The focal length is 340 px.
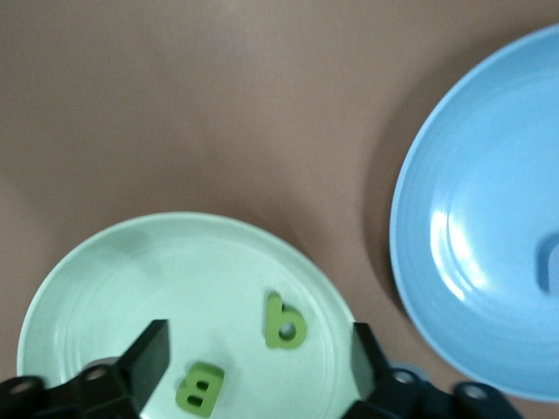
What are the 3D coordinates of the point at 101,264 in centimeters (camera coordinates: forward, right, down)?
(18.9, -10.1, 2.9)

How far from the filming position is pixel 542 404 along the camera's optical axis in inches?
8.31

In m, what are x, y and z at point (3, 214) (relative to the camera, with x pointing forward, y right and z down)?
(0.203, -0.169, 0.001)

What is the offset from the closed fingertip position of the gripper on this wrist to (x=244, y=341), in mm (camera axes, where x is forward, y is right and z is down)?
(39, -12, 15)

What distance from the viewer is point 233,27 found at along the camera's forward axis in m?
0.184

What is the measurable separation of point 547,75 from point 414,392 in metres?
0.173

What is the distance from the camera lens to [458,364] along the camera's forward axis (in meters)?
0.185

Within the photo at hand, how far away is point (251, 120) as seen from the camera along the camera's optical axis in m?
0.191

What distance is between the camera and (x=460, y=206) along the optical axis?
0.188 metres

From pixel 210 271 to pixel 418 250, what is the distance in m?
0.118

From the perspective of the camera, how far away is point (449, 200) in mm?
187

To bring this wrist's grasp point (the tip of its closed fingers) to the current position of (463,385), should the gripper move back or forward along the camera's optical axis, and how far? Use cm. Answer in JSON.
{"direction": "back", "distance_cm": 6.2}

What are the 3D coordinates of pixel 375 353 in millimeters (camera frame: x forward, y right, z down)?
(124, 34, 52)

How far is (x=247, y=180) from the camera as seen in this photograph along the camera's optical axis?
0.196 meters

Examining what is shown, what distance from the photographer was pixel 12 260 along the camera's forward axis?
0.681 ft

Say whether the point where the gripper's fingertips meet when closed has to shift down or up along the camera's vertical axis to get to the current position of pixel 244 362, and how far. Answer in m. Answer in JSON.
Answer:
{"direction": "down", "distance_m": 0.029}

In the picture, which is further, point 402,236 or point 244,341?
point 244,341

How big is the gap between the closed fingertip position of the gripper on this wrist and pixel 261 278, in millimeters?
39

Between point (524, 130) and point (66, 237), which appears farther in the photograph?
point (66, 237)

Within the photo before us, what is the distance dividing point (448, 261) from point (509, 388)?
7.7 centimetres

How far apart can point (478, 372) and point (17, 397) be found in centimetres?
20.8

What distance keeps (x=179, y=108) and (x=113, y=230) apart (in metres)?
0.076

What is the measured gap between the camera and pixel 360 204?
0.646ft

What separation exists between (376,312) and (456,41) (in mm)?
160
